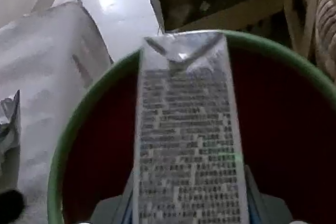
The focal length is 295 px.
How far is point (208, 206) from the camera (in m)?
0.085
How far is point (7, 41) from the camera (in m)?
0.375
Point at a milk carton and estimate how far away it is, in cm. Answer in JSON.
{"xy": [191, 178], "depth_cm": 8.9}
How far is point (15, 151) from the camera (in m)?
0.262
